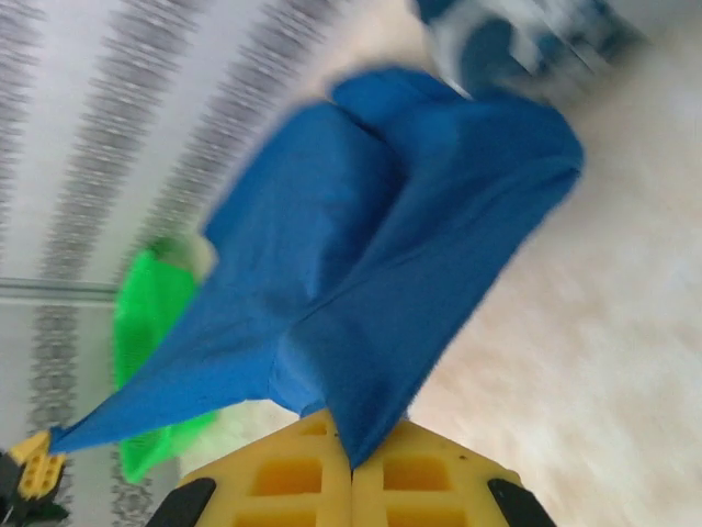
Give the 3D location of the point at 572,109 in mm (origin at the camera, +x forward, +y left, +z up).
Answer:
(314, -162, 117)

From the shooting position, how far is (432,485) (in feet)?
0.235

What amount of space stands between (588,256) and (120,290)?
94.1 cm

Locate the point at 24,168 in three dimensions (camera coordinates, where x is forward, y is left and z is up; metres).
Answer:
(0.599, 0.458, 0.140)

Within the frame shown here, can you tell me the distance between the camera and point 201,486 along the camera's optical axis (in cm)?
6.2

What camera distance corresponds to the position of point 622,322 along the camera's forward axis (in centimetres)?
27.7

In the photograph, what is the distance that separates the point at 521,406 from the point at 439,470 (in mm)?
287

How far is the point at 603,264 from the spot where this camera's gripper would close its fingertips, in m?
0.262

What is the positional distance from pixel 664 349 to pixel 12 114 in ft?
2.292

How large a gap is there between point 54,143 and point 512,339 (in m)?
0.617

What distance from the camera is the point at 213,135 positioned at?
628 mm

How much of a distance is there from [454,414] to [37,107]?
589 mm

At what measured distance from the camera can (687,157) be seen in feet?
0.848

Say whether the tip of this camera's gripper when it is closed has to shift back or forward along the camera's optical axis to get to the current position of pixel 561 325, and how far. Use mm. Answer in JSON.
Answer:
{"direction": "forward", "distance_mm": 213}

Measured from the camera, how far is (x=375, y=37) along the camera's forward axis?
19.30 inches

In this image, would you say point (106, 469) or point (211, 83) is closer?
point (211, 83)

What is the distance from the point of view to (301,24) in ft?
1.652

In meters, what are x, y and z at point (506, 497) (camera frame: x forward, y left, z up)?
(0.059, -0.021, -0.031)

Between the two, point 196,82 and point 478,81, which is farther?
point 196,82

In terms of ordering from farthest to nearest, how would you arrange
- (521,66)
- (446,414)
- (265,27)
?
(265,27)
(446,414)
(521,66)

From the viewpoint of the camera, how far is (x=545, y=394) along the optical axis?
31.0 centimetres

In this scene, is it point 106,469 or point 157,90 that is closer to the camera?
point 157,90

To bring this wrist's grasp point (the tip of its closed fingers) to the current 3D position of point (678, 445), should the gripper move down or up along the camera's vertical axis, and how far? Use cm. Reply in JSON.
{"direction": "down", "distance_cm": 6.8}

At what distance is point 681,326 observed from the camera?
0.253 meters

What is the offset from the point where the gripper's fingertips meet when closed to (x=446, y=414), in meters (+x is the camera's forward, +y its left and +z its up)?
(0.280, -0.082, -0.091)

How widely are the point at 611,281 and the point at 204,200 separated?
2.135ft

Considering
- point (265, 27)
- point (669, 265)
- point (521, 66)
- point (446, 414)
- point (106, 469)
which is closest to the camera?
point (669, 265)
